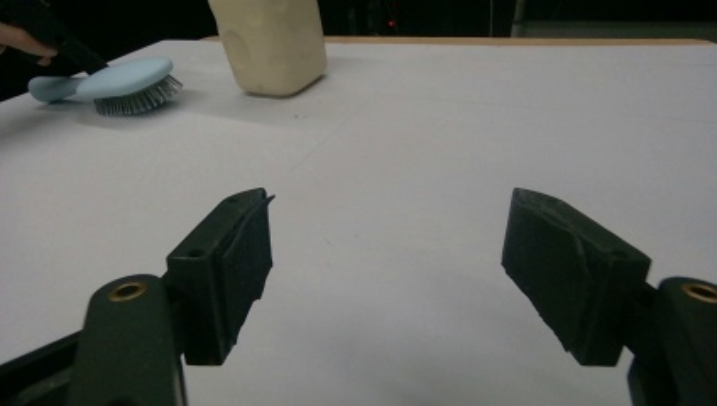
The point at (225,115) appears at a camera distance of 35 cm.
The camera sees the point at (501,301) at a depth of 16 cm.
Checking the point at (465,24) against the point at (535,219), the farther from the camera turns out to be the point at (465,24).
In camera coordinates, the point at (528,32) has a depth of 148 cm.
